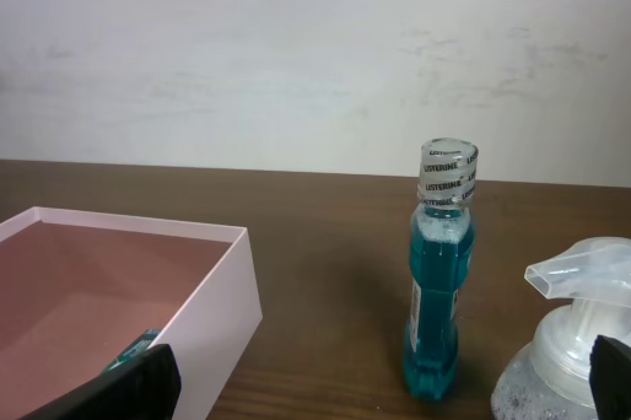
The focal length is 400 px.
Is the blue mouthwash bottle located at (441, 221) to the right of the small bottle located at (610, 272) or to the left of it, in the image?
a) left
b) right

a)

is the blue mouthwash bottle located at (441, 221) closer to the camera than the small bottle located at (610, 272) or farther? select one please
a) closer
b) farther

b)

